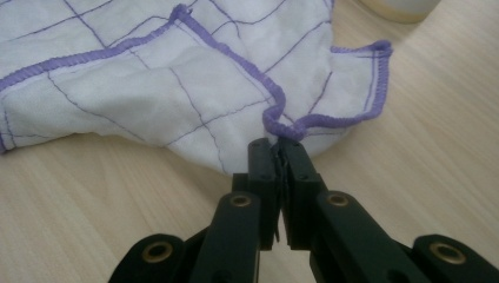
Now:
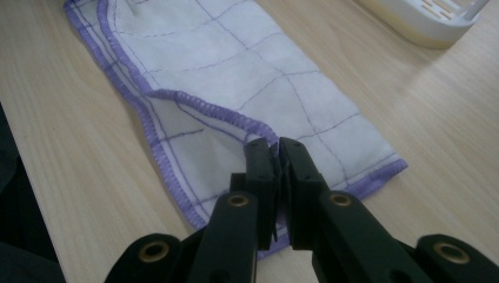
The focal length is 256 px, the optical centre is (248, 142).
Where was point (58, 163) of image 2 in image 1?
out of view
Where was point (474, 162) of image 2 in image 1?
[446, 147]
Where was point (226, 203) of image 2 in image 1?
on the gripper
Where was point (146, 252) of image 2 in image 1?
on the gripper
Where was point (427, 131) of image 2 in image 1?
[397, 116]
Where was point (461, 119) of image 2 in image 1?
[433, 100]
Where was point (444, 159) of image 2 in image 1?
[414, 147]
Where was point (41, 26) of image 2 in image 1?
out of view
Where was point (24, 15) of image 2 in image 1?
out of view
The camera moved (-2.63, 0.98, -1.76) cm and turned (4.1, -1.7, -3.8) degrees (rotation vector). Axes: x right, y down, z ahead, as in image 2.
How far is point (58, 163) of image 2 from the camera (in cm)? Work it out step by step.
Match in image 1: out of view, so can't triangulate
Estimated depth ~ 15.2 cm
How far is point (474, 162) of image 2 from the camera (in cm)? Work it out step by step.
Match in image 1: (446, 147)
Lens distortion: small
Without the rotation = (446, 147) rotated by (-4.1, 1.7, 3.8) degrees = (458, 180)
Parallax in y = 180 - 162 = 18 px
Pixels from centre = 180 - 142 = 38 px
Depth = (focal length * move down - pixels from centre * move ahead) / parallax = (256 * 0.98 - 38 * (-1.76)) / 18 = (250.88 - (-66.88)) / 18 = 317.76 / 18 = 17.7 cm
